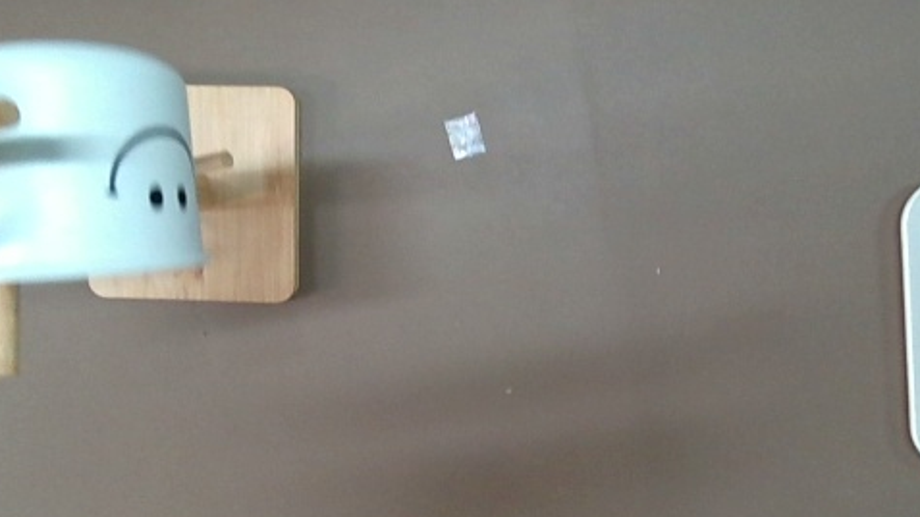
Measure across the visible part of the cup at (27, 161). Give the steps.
Real size ≈ 8.6 cm
Endpoints: (15, 43), (39, 279)
Size in the image = √((39 - 15)² + (279 - 43)²) = 237 px
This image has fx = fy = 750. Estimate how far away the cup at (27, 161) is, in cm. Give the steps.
Distance from the camera = focal length · real size / size in the image = 750 · 8.6 / 237 = 27.2 cm
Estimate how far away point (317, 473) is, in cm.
58.3
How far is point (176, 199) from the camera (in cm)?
30.8
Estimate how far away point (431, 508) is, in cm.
58.2
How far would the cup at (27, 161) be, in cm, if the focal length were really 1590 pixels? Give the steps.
Distance from the camera = focal length · real size / size in the image = 1590 · 8.6 / 237 = 57.7 cm
